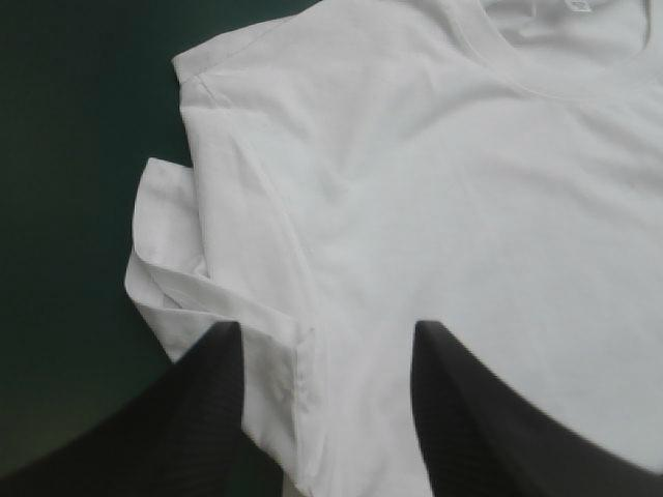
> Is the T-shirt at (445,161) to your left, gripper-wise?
Nope.
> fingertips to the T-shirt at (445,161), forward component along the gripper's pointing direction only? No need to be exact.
Looks like 8 in.
